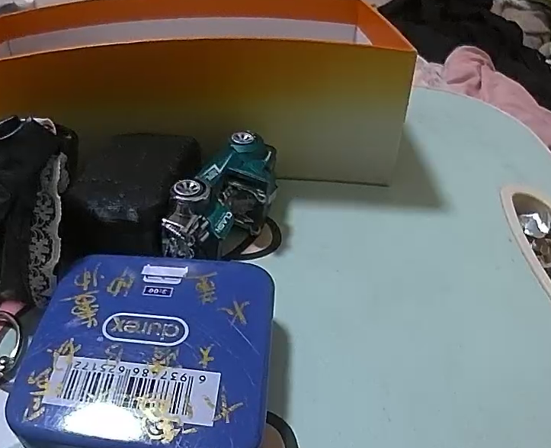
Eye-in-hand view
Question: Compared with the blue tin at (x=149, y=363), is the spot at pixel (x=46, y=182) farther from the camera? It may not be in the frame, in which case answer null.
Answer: yes

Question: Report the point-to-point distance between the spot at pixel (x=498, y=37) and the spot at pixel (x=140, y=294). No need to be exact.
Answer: 116 cm

